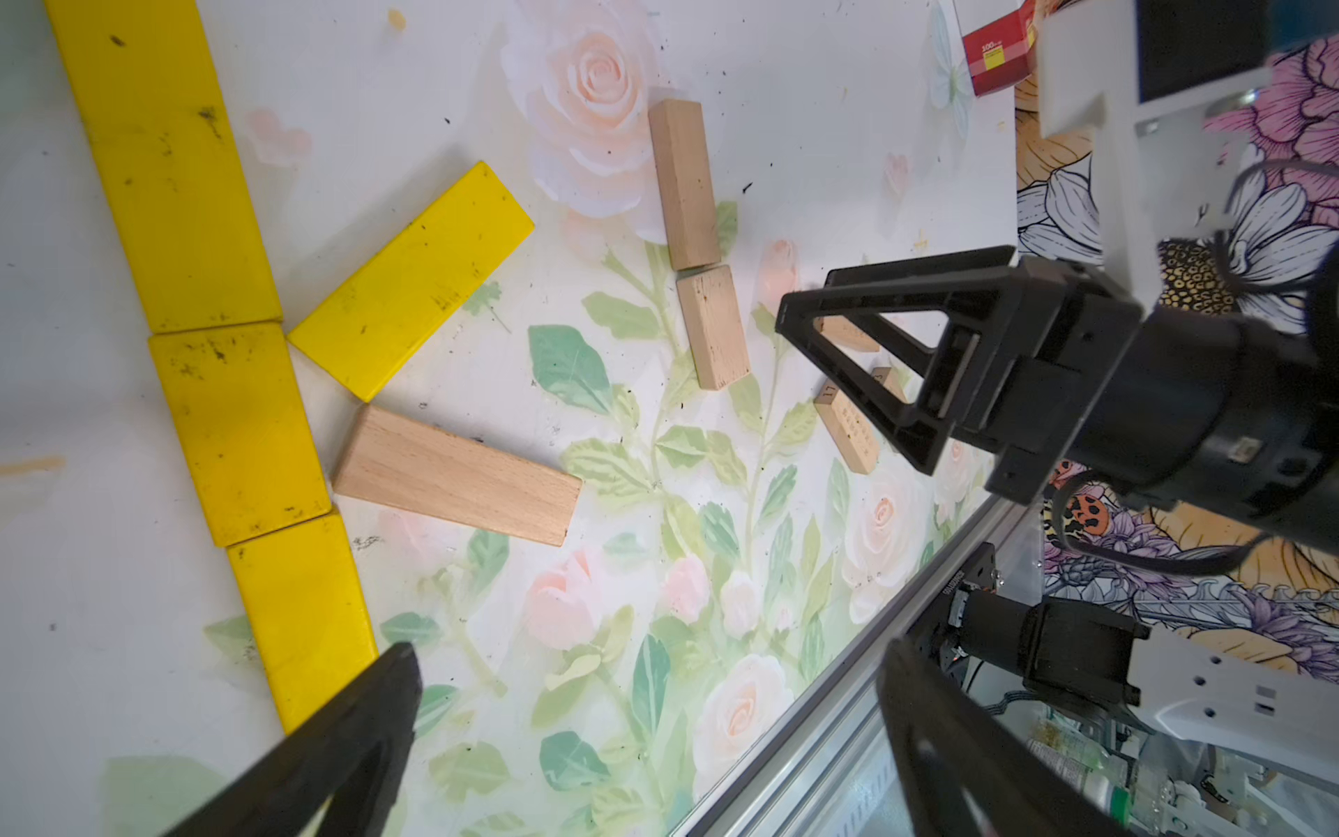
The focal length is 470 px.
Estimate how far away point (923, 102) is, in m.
0.41
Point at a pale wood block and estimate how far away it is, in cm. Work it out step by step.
Position in the image: (406, 466)
Edges: (348, 447), (569, 524)
Apparent size = √((569 − 348)² + (524 − 447)²) = 234 px
True size ≈ 8.8 cm
Distance = focal length × true size ÷ apparent size = 470 × 8.8 ÷ 234 = 17.7 cm
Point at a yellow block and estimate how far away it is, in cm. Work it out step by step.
Position in the image: (374, 321)
Edges: (326, 370), (506, 190)
Apparent size = √((506 − 326)² + (370 − 190)²) = 255 px
True size ≈ 8.9 cm
Distance = focal length × true size ÷ apparent size = 470 × 8.9 ÷ 255 = 16.4 cm
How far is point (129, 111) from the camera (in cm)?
12.2
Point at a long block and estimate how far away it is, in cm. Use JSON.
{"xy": [225, 370], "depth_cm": 13.7}
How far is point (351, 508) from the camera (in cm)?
17.0
